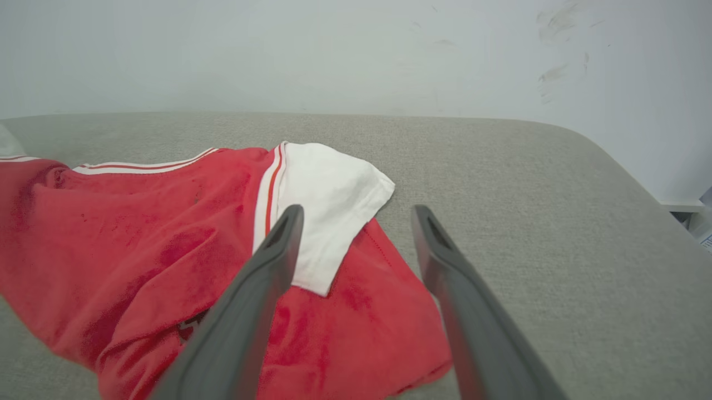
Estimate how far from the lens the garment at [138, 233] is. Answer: About 19.8 cm.
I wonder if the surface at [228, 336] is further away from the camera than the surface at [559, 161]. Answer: No.
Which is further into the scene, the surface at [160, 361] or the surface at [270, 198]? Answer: The surface at [270, 198].
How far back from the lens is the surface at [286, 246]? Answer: About 8.7 cm.
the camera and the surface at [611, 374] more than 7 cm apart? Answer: Yes.
